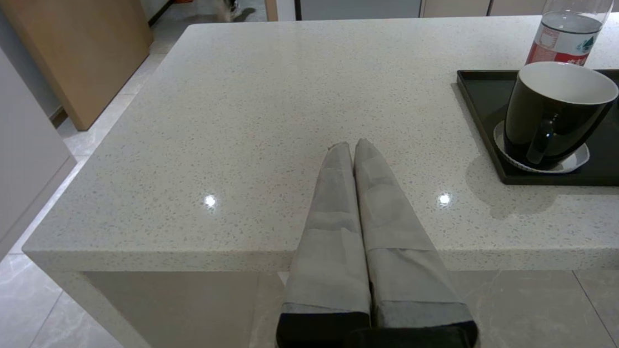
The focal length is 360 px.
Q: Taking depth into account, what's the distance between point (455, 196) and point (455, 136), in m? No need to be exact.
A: 0.12
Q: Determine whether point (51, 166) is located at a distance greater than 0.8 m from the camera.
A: Yes
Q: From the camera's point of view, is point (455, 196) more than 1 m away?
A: No
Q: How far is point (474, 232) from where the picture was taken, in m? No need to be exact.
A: 0.36
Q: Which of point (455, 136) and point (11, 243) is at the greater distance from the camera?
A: point (11, 243)
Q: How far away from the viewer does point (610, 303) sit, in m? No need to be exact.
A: 1.23
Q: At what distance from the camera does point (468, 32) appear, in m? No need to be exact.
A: 0.73
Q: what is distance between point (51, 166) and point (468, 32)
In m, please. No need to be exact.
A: 2.16
